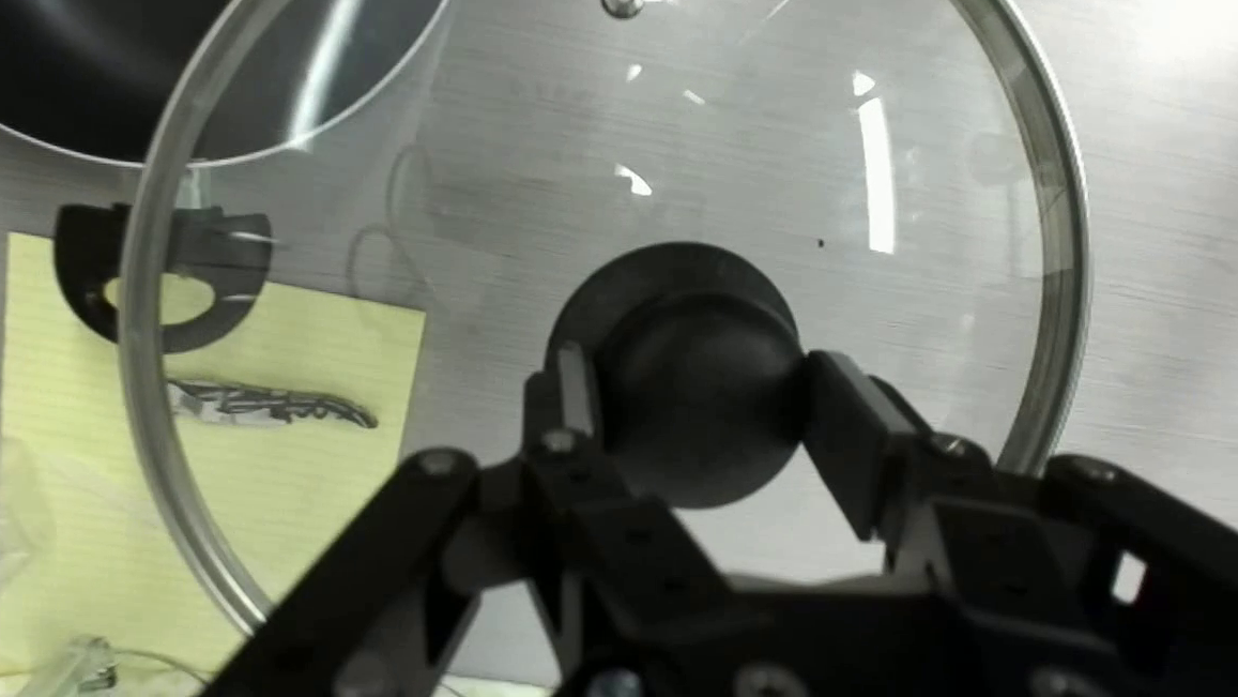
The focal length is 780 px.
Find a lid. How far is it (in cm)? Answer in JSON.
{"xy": [754, 90], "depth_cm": 40.6}
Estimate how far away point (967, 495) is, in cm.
11.4
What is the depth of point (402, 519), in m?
0.105
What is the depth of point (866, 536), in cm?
14.1
